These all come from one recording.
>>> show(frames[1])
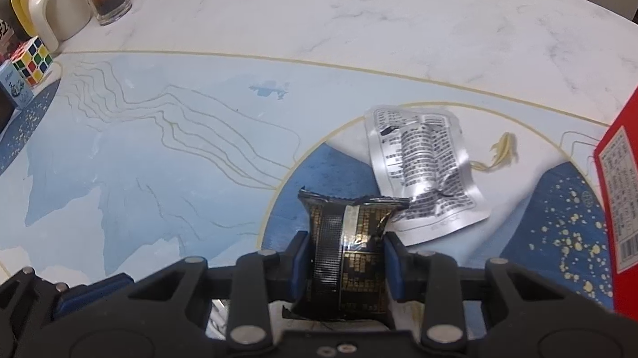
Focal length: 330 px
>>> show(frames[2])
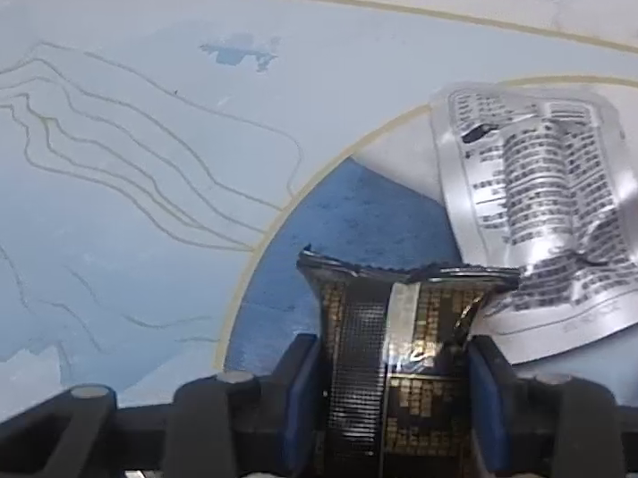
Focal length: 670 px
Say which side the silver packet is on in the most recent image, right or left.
right
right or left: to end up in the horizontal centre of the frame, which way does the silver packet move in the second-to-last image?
left
